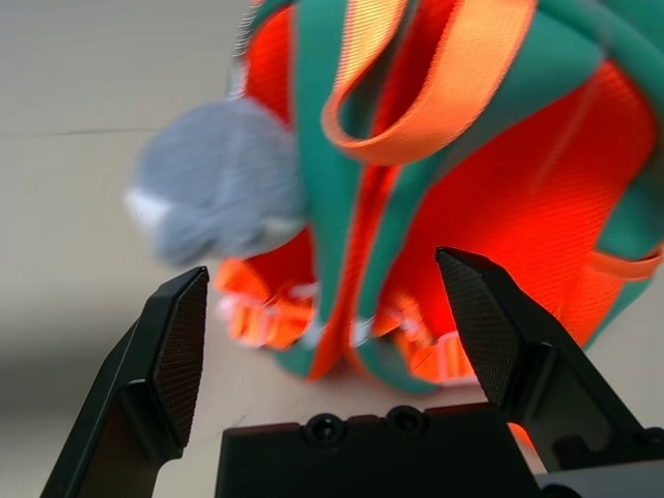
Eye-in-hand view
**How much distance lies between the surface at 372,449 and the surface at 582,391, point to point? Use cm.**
about 4.3 centimeters

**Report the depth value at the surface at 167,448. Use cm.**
about 8.8 centimeters

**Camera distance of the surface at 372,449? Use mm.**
about 64 millimeters

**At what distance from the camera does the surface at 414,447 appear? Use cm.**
about 6.5 centimeters

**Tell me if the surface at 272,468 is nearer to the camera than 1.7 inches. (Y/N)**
N

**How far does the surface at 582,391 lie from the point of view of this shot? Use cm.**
about 7.7 centimeters

